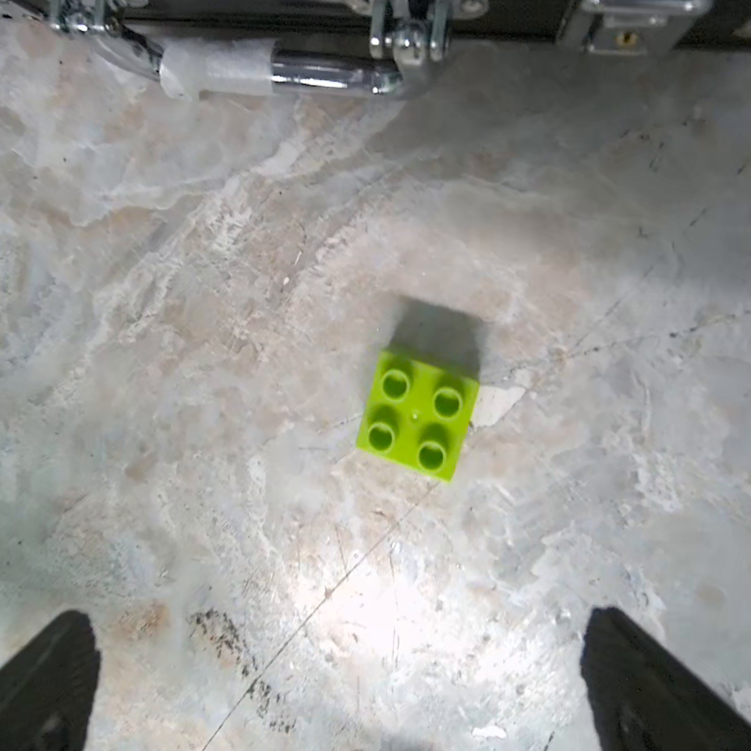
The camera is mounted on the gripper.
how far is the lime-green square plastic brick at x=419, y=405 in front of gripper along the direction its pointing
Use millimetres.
About 73 mm.
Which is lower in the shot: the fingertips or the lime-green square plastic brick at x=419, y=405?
The fingertips.
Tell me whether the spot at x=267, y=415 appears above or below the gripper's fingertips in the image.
Above.
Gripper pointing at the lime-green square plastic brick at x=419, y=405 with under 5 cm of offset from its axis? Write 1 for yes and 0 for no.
1
